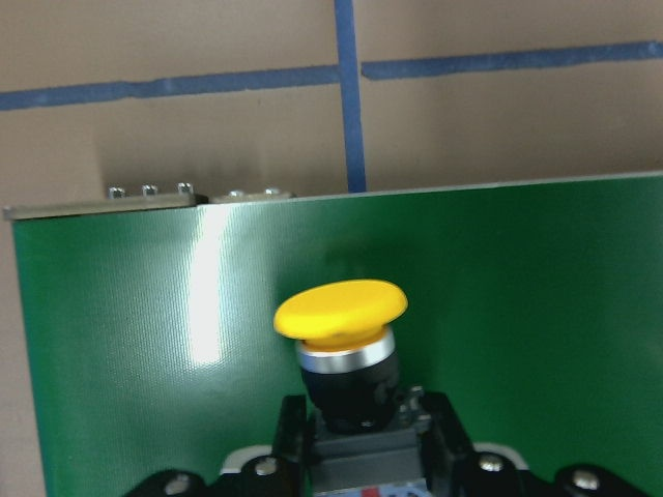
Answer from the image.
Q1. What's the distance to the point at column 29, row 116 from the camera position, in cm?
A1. Looks like 26.0 centimeters.

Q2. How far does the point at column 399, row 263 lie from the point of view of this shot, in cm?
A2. Looks like 20.0 centimeters.

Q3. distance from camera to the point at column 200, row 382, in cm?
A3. Estimated at 20.2 centimeters.

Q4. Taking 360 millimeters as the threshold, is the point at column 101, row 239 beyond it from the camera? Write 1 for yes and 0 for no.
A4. 0

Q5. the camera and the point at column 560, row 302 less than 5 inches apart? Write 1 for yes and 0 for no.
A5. 0

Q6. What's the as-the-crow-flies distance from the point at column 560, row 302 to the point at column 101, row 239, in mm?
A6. Somewhere around 193 millimeters.

